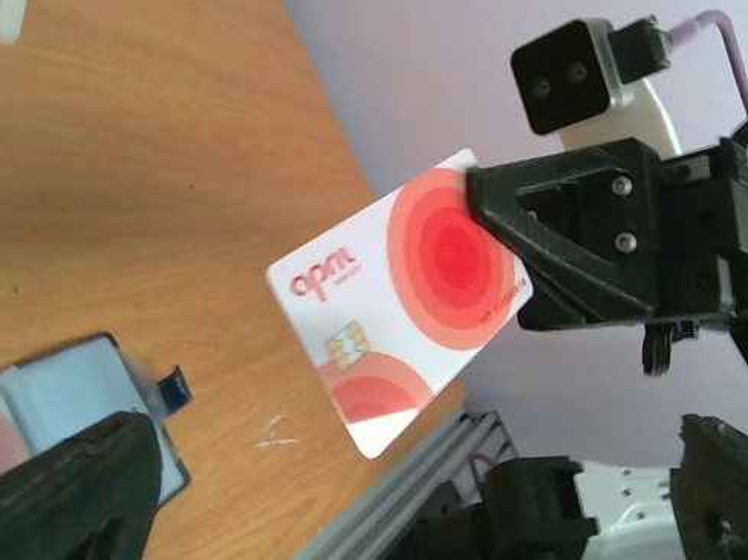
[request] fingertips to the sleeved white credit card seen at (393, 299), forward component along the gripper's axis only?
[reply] ~2.5 in
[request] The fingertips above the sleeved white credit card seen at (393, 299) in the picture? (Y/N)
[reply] N
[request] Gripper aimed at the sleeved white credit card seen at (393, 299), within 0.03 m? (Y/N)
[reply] Y
